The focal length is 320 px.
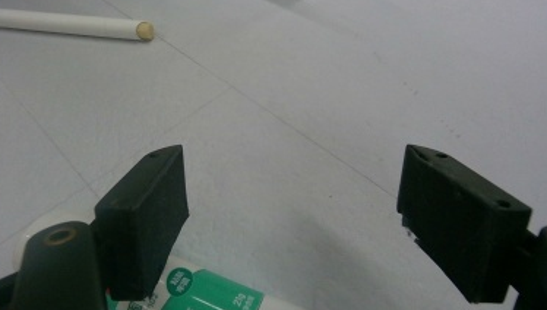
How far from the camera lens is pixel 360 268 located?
12.9 cm

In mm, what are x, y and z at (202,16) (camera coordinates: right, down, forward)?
(-53, -102, 231)

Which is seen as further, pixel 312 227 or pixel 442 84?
pixel 442 84

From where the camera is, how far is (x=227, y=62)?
0.201 m

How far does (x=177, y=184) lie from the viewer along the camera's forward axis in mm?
90

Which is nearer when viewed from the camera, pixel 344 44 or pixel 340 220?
pixel 340 220

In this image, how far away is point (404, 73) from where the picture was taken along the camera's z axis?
0.200 metres

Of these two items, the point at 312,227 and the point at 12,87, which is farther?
the point at 12,87

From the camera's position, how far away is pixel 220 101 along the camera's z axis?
0.591 feet

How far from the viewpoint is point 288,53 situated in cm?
20.8

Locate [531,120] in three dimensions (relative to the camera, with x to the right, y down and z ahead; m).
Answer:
(0.145, -0.019, 0.181)

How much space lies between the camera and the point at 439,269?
130 mm

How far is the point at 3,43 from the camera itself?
20.7 cm

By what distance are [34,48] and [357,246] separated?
234mm

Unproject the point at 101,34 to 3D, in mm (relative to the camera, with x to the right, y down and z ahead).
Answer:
(-116, -81, 208)

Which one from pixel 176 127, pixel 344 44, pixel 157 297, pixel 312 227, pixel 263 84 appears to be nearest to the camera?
pixel 157 297

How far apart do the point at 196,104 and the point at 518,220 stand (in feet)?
0.501

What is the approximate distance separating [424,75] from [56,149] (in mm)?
214

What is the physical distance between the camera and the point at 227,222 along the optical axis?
0.138 meters

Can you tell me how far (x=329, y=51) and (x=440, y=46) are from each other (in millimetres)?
78

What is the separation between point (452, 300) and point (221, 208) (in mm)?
98

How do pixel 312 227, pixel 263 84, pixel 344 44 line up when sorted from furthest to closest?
pixel 344 44, pixel 263 84, pixel 312 227

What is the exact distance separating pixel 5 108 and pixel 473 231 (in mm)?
223
